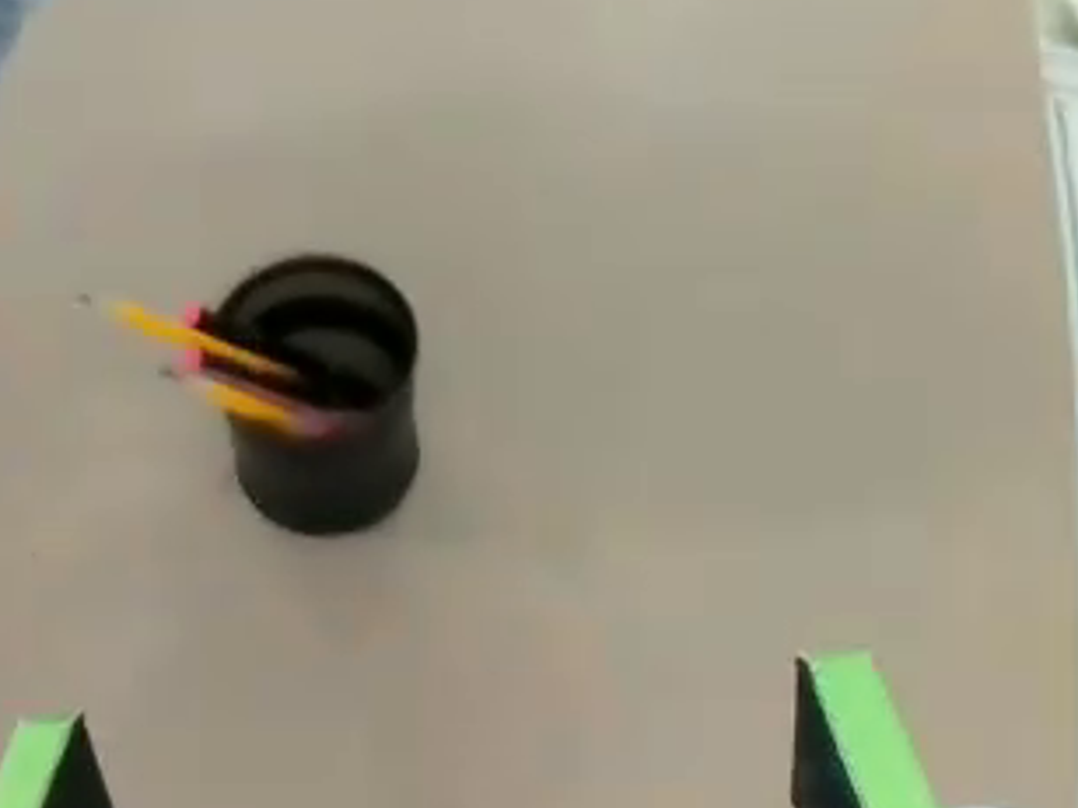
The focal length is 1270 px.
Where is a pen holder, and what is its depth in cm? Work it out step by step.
Location: (327, 316)
Edge pixels: (302, 255), (348, 528)
Apparent span = sqrt((348 - 302)^2 + (528 - 255)^2) = 277 px
Physical span: about 11.8 cm
Depth = focal length * physical span / apparent span = 1270 * 11.8 / 277 = 54.1 cm
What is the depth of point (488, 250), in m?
0.626
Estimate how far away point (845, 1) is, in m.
0.719
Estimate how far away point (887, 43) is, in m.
0.703
